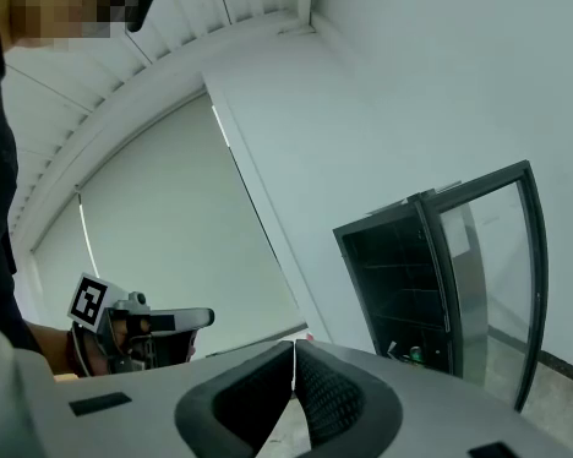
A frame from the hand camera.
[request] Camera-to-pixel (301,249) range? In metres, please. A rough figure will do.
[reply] 1.09
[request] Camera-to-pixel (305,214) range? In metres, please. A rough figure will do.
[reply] 1.10
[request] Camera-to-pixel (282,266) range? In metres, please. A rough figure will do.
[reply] 1.09
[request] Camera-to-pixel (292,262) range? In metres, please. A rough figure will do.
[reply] 1.08
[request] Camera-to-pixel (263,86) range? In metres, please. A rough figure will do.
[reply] 1.18
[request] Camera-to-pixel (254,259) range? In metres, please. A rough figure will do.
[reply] 1.24
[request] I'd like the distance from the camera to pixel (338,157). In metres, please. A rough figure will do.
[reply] 1.10
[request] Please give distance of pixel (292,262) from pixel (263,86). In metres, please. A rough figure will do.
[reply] 1.25
